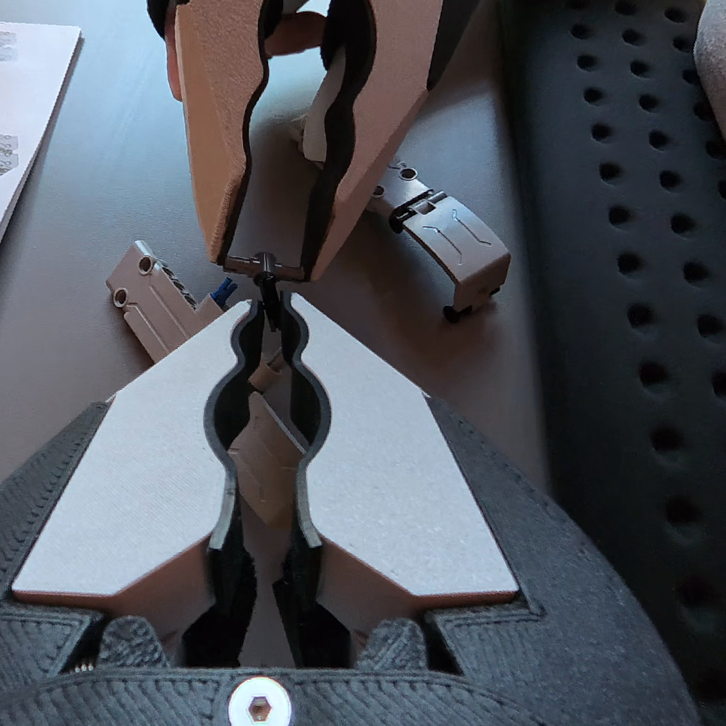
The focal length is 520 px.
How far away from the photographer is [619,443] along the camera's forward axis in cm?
17.8

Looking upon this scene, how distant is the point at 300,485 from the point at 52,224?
0.185m

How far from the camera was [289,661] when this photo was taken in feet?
0.506

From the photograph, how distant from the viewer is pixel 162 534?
68 mm

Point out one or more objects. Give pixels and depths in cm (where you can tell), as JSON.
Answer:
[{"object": "blue pin", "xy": [225, 290]}, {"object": "small dark T-shaped connector", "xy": [263, 263], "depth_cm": 14.8}, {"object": "curved grey panel", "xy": [454, 239], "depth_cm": 19.7}, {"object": "black perforated mat", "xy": [662, 266], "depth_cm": 20.7}]

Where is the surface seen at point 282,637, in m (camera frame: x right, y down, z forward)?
(-0.026, 0.082, 0.156)

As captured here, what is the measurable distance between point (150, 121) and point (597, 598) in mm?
246

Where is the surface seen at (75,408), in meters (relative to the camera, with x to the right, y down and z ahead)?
(-0.103, 0.016, 0.170)

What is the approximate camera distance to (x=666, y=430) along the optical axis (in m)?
0.182

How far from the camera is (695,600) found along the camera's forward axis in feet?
0.533

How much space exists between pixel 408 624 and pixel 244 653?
113mm

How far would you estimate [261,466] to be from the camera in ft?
0.491

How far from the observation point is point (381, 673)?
0.055 m

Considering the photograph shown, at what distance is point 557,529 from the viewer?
78mm
